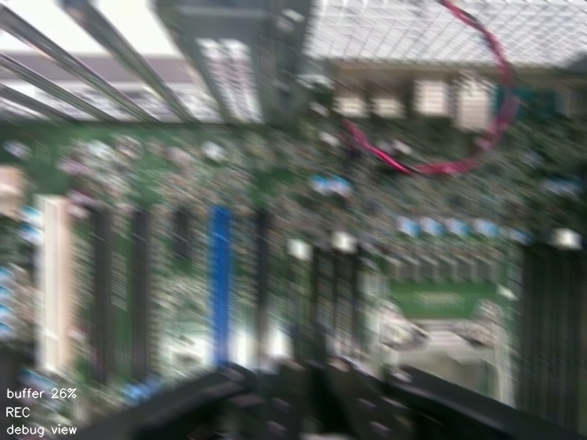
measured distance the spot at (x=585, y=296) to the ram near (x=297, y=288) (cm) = 15.9
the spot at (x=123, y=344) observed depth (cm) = 18.9
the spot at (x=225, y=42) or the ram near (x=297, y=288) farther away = ram near (x=297, y=288)
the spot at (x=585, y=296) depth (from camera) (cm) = 19.7
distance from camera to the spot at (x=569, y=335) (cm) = 19.8
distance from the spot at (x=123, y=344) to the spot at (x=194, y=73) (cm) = 14.6
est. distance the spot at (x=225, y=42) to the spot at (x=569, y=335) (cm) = 22.8
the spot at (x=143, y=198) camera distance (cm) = 18.8
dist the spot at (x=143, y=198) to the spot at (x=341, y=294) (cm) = 11.6
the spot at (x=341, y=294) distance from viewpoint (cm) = 19.2
